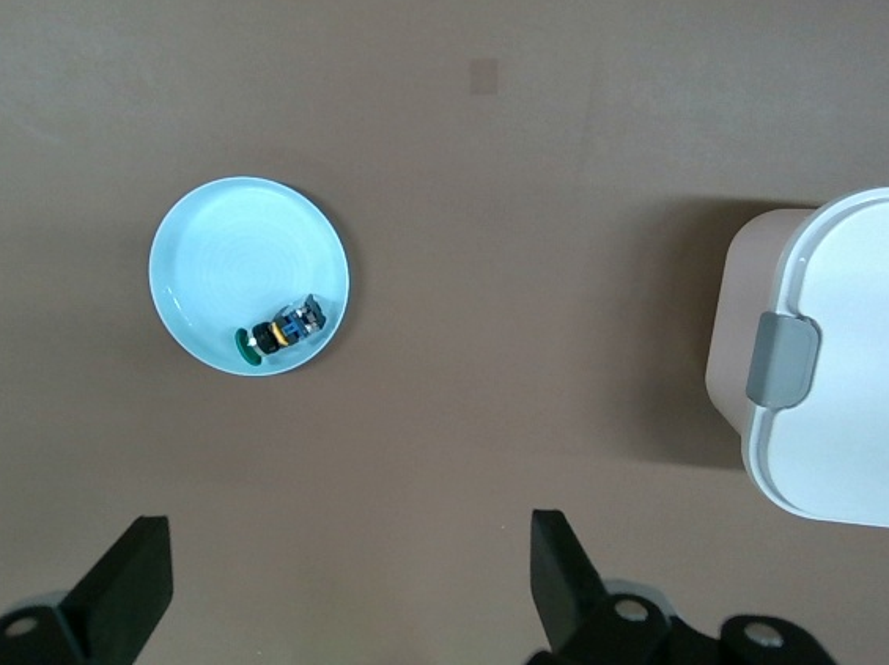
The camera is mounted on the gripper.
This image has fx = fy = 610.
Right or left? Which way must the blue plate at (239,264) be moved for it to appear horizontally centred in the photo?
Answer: right
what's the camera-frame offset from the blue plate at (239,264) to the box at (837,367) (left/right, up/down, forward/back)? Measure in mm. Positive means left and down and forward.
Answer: [-439, 76, -164]
